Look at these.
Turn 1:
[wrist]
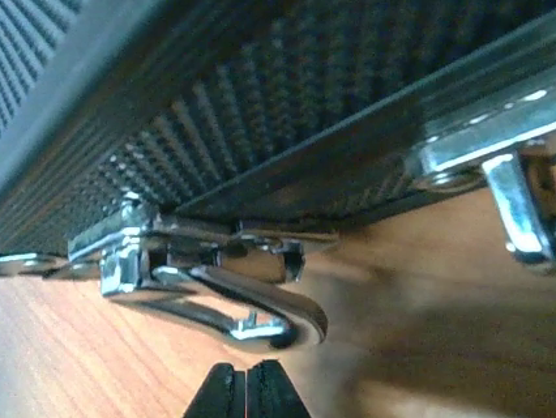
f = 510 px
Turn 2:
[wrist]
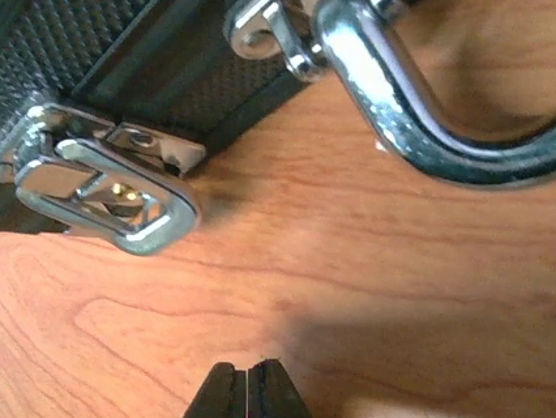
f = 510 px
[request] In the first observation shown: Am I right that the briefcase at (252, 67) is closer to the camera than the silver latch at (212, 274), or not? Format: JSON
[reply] {"value": true}
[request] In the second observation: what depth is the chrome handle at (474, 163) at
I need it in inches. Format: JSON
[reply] {"value_in": 2.8}
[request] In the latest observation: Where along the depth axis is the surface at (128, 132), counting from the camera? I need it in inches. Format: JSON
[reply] {"value_in": 3.8}
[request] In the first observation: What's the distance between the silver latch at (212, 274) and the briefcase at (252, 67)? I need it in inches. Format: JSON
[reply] {"value_in": 1.6}
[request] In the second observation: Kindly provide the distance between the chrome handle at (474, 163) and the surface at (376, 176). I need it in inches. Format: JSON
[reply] {"value_in": 0.9}
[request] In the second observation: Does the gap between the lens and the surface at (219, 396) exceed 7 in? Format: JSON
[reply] {"value": false}
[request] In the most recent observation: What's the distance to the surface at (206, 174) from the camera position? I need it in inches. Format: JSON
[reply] {"value_in": 4.9}
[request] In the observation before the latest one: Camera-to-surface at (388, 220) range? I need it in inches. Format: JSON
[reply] {"value_in": 3.6}
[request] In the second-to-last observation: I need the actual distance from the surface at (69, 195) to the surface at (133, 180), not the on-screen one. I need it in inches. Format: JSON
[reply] {"value_in": 0.4}
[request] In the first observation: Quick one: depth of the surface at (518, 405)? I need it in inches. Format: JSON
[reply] {"value_in": 2.9}
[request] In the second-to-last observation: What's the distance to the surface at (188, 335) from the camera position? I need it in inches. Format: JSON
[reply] {"value_in": 5.4}
